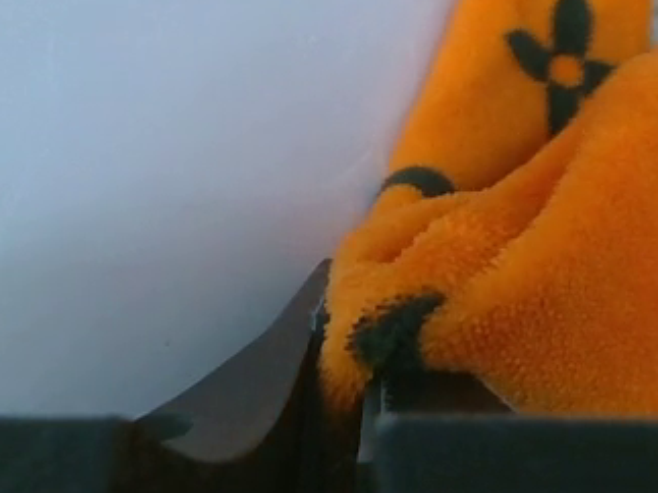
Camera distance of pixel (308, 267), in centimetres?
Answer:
approx. 14.6 cm
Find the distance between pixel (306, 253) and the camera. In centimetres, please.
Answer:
approx. 14.6 cm
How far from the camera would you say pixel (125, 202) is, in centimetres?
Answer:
approx. 11.2 cm
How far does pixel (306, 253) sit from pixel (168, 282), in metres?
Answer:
approx. 0.035 m
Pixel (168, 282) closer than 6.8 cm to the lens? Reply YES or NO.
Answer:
NO
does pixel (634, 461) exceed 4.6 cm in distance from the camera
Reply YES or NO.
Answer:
NO
